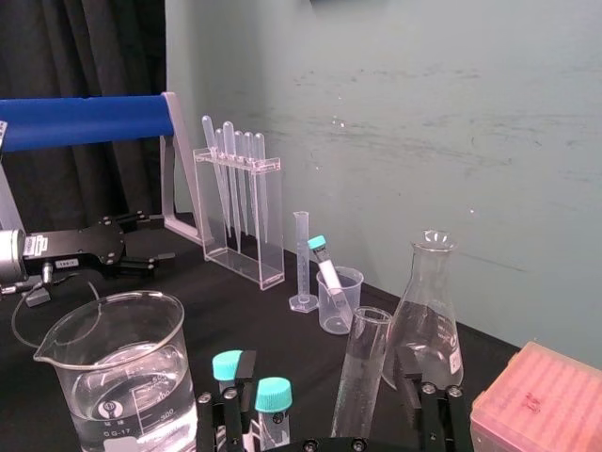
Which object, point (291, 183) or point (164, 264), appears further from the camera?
point (291, 183)

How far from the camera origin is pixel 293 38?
882 millimetres

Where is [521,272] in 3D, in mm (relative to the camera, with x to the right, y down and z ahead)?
(377, 71, 639)

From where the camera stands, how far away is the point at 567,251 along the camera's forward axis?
1.899 feet

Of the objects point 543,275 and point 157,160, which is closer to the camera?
point 543,275

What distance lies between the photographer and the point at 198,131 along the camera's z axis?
1336 mm

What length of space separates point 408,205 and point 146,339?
1.948 feet

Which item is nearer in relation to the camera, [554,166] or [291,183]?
[554,166]

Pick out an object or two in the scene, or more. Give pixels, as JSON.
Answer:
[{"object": "tube", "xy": [362, 378]}]

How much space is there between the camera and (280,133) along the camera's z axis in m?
1.008

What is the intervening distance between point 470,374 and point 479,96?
0.458 meters

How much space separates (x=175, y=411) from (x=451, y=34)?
67.7 cm

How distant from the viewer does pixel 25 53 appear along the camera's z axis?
3.060 ft

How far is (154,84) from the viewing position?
108.6cm

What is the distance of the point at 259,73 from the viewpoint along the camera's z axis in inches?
39.68

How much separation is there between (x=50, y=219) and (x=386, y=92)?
969 millimetres

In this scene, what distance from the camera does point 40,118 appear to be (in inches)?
20.29

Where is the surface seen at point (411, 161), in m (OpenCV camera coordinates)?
(0.214, -0.141, 0.740)
